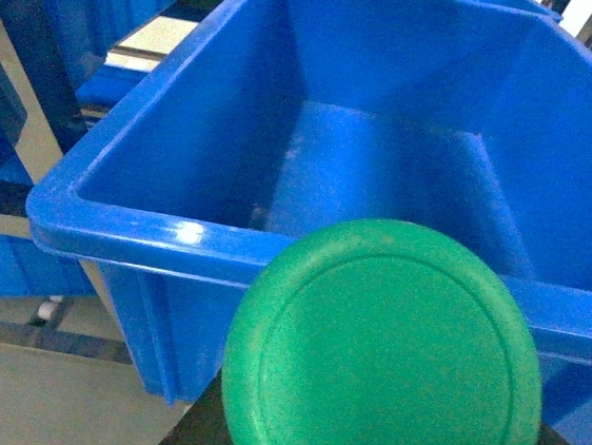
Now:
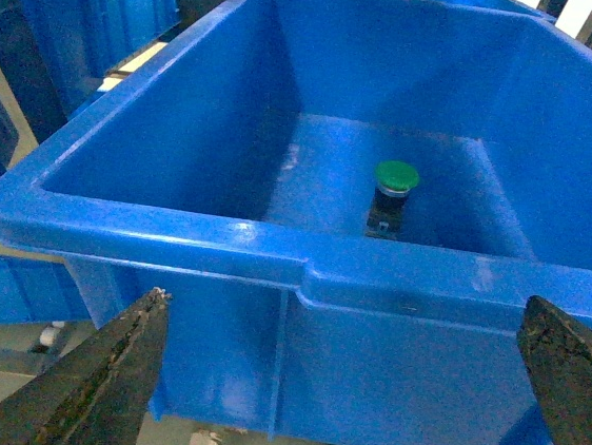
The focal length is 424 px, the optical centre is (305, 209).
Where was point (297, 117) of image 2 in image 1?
[301, 105]
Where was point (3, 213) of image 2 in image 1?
[44, 220]
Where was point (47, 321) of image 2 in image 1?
[45, 295]
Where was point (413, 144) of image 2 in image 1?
[414, 137]
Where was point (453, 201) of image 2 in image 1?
[451, 197]
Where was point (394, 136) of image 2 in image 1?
[396, 128]
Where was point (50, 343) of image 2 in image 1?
[47, 317]
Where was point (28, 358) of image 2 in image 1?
[25, 330]
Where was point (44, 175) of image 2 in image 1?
[79, 182]
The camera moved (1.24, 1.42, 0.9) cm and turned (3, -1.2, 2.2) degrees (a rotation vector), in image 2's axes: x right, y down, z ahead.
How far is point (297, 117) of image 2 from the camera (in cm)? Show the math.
In image 1: (301, 105)
Lens distortion: small
Without the rotation = (301, 105) rotated by (-3, 1.2, -2.2) degrees = (306, 128)
Disparity in y = 128 - 117 = 11 px
Pixels from centre = 128 - 209 = -81 px
Depth = (focal length · move down - pixels from centre · move ahead) / disparity = (424 · 1.42 - (-81) · 0.9) / 11 = (602.08 - (-72.9)) / 11 = 674.98 / 11 = 61.4 cm
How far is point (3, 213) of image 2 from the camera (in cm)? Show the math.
In image 1: (44, 220)
Lens distortion: small
Without the rotation = (44, 220) rotated by (-3, 1.2, -2.2) degrees = (56, 252)
Disparity in x = 56 - 3 = 53 px
Pixels from centre = 56 - 305 = -249 px
Depth = (focal length · move right - pixels from centre · move ahead) / disparity = (424 · 1.24 - (-249) · 0.9) / 53 = (525.76 - (-224.1)) / 53 = 749.86 / 53 = 14.1 cm
